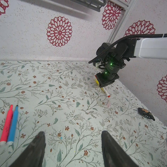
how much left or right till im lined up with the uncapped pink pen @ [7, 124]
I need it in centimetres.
20.6 to the left
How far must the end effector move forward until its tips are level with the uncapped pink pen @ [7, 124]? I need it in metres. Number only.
0.147
